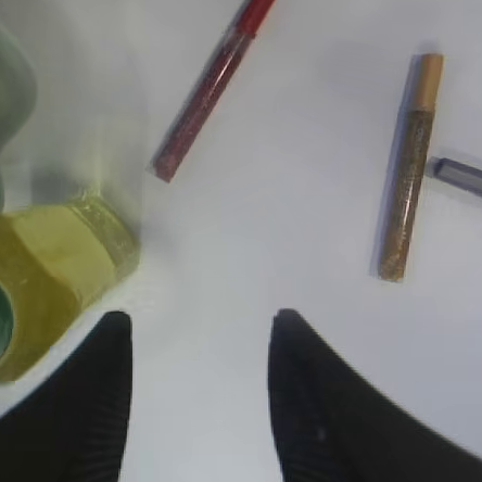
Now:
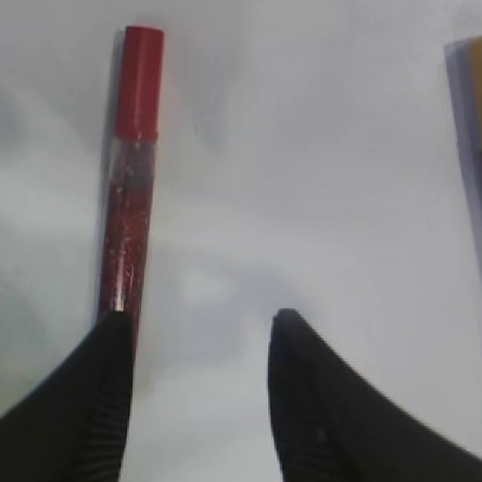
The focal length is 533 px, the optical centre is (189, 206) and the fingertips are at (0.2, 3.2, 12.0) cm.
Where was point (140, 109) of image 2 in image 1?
[253, 19]
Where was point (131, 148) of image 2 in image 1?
[241, 35]
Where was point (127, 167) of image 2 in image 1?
[234, 44]
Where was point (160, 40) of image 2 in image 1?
out of view
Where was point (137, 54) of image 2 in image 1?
out of view
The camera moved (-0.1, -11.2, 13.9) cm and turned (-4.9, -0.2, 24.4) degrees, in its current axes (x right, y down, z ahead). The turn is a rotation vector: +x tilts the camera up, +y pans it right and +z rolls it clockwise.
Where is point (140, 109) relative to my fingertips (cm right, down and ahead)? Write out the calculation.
Match in image 1: (253, 19)
Lens distortion: small
Without the rotation = (253, 19) rotated by (4.9, 0.2, -24.4) degrees = (161, -43)
Parallax in y = -43 - 109 = -152 px
Pixels from centre = -43 - 206 = -249 px
Depth = (focal length * move down - pixels from centre * move ahead) / parallax = (533 * (-11.2) - (-249) * 13.9) / (-152) = (-5969.6 - (-3461.1)) / (-152) = -2508.5 / (-152) = 16.5 cm
Right of the camera = (x - centre x) * depth / focal length = (140 - 189) * 16.5 / 533 = -1.5 cm
Down from the camera = (y - centre y) * depth / focal length = (109 - 206) * 16.5 / 533 = -3.0 cm
From the fingertips = (right, down, depth) - fingertips = (-1.5, -3.0, 16.5) - (0.2, 3.2, 12.0) = (-1.7, -6.2, 4.5) cm
Between the fingers? no
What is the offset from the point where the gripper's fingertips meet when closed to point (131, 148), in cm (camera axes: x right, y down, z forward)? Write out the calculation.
Match in image 1: (241, 35)
Lens distortion: small
Without the rotation = (241, 35) rotated by (4.9, 0.2, -24.4) degrees = (157, -22)
Parallax in y = -22 - 148 = -170 px
Pixels from centre = -22 - 206 = -228 px
Depth = (focal length * move down - pixels from centre * move ahead) / parallax = (533 * (-11.2) - (-228) * 13.9) / (-170) = (-5969.6 - (-3169.2)) / (-170) = -2800.4 / (-170) = 16.5 cm
Right of the camera = (x - centre x) * depth / focal length = (131 - 189) * 16.5 / 533 = -1.8 cm
Down from the camera = (y - centre y) * depth / focal length = (148 - 206) * 16.5 / 533 = -1.8 cm
From the fingertips = (right, down, depth) - fingertips = (-1.8, -1.8, 16.5) - (0.2, 3.2, 12.0) = (-2.0, -5.0, 4.5) cm
Between the fingers? no
